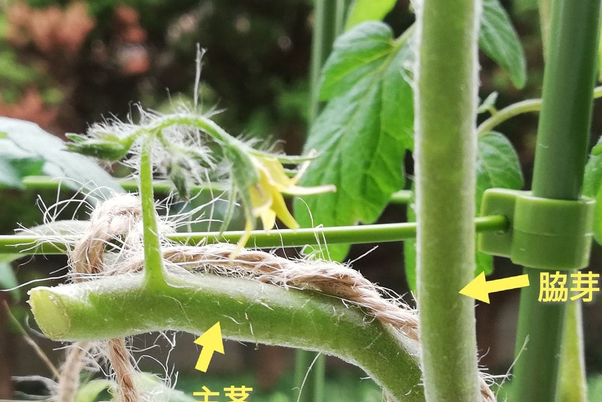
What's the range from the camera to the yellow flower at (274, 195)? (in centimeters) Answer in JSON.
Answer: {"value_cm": 16.3}
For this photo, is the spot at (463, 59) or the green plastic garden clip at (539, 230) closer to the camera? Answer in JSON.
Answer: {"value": "spot at (463, 59)"}
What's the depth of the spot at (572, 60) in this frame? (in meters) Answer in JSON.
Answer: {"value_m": 0.193}
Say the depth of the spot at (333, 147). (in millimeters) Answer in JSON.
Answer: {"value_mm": 268}
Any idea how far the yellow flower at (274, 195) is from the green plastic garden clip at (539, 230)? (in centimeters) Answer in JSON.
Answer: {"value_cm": 7.2}
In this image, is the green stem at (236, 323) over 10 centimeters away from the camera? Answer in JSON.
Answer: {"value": true}
